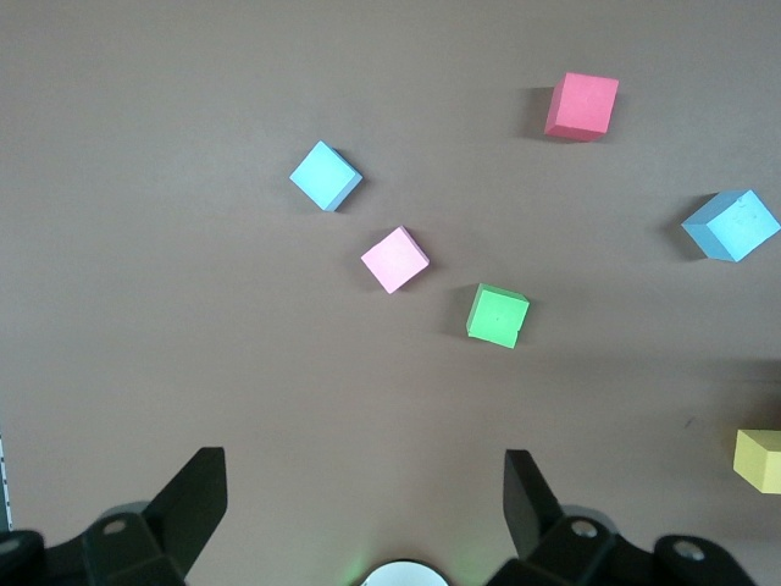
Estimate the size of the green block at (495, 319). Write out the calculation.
True size ≈ 6.6 cm
Opposite edges: (490, 341), (504, 290)
Size in the image = √((504 − 490)² + (341 − 290)²) = 53 px
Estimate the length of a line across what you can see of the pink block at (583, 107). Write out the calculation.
True size ≈ 7.0 cm
Opposite edges: (551, 99), (611, 114)
Size in the image = √((611 − 551)² + (114 − 99)²) = 62 px
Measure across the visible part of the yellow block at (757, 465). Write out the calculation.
True size ≈ 7.5 cm
Opposite edges: (757, 430), (757, 488)
Size in the image = 488 − 430 = 58 px
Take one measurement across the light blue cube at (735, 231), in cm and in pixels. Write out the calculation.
True size ≈ 7.9 cm
Opposite edges: (710, 199), (750, 250)
Size in the image = √((750 − 710)² + (250 − 199)²) = 65 px
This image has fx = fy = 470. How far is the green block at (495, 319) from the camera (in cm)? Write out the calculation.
Distance = focal length × true size / size in the image = 470 × 6.6 / 53 = 58.5 cm
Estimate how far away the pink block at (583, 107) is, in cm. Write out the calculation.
Distance = focal length × true size / size in the image = 470 × 7.0 / 62 = 53.1 cm
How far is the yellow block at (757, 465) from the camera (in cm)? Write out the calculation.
Distance = focal length × true size / size in the image = 470 × 7.5 / 58 = 60.8 cm
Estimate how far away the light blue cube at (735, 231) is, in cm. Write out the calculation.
Distance = focal length × true size / size in the image = 470 × 7.9 / 65 = 57.1 cm
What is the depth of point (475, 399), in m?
0.672
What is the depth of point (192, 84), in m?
0.631
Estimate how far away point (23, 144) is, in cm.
66.4
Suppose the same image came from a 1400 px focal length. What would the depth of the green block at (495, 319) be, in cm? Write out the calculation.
Distance = focal length × true size / size in the image = 1400 × 6.6 / 53 = 174.3 cm
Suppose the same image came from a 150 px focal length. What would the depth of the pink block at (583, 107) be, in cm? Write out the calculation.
Distance = focal length × true size / size in the image = 150 × 7.0 / 62 = 16.9 cm
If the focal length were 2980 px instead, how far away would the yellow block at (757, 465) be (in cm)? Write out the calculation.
Distance = focal length × true size / size in the image = 2980 × 7.5 / 58 = 385.3 cm
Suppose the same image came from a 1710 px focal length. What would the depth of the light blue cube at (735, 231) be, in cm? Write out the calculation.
Distance = focal length × true size / size in the image = 1710 × 7.9 / 65 = 207.8 cm
